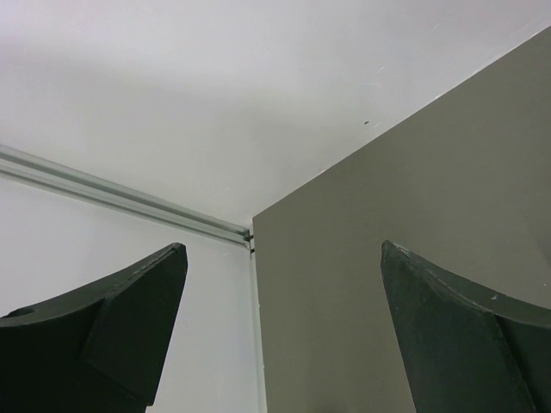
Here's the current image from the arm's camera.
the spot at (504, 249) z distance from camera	33.6 cm
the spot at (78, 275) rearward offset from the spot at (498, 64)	6.3 cm
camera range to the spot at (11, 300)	39.9 cm
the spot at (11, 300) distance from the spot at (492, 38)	64.0 cm
